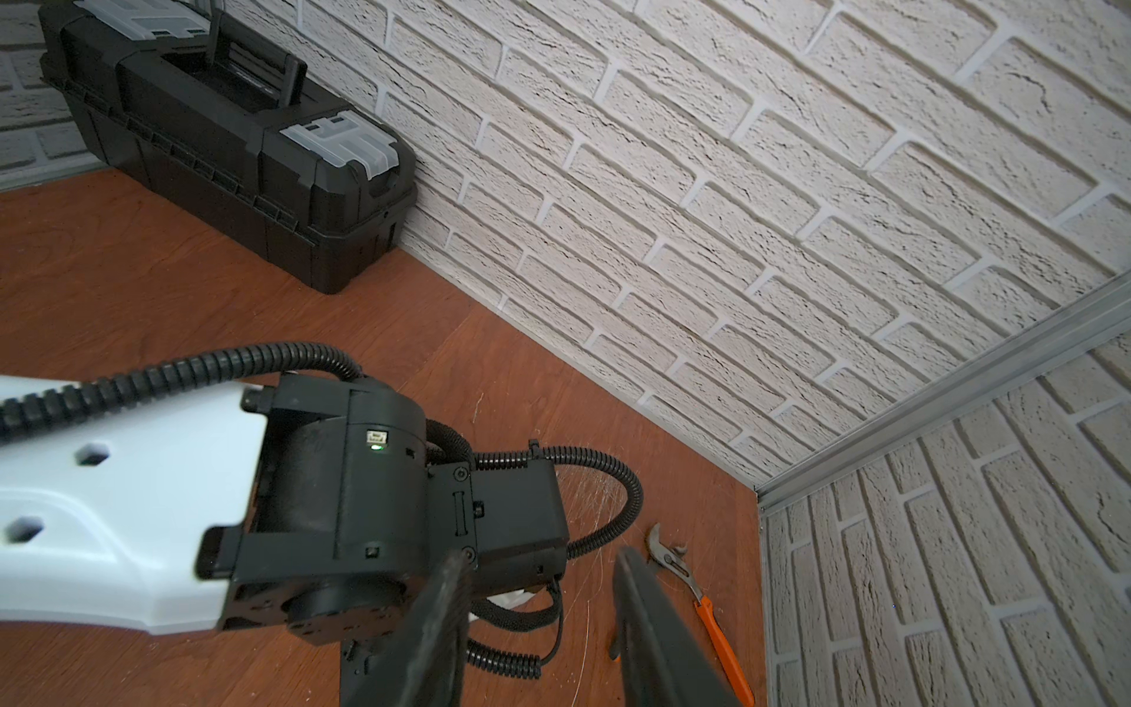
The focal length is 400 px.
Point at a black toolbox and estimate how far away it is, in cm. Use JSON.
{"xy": [233, 141], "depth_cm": 46.6}
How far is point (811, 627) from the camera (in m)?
0.54
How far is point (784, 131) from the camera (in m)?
0.46
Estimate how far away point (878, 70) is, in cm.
40.5
